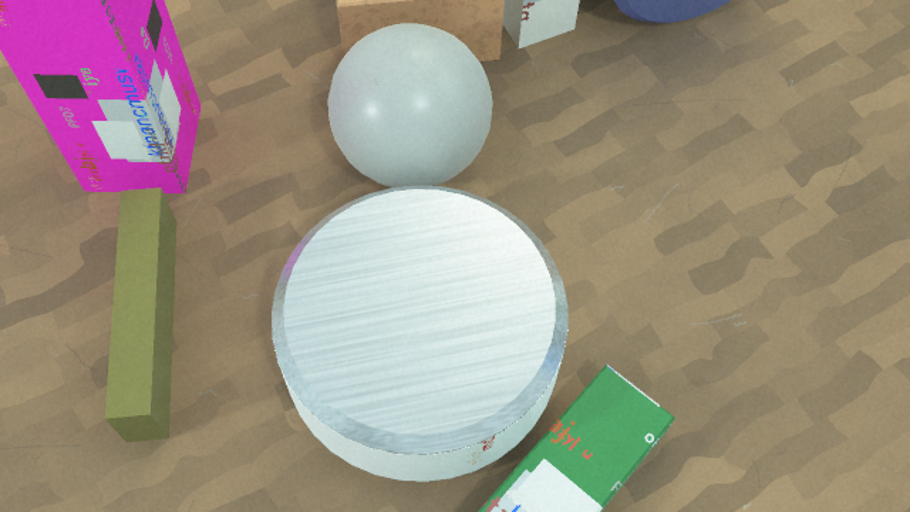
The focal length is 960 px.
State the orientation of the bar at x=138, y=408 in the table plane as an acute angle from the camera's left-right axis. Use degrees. 84°
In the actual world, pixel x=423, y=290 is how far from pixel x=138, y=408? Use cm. 9 cm
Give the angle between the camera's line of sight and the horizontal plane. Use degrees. 61°
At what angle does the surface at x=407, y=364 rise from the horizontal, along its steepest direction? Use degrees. 0°
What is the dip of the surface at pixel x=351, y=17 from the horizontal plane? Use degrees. 90°
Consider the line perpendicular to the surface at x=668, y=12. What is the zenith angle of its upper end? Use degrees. 90°
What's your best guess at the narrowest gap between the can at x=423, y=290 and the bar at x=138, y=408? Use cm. 4 cm
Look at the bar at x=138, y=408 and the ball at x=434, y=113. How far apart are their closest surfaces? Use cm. 6 cm
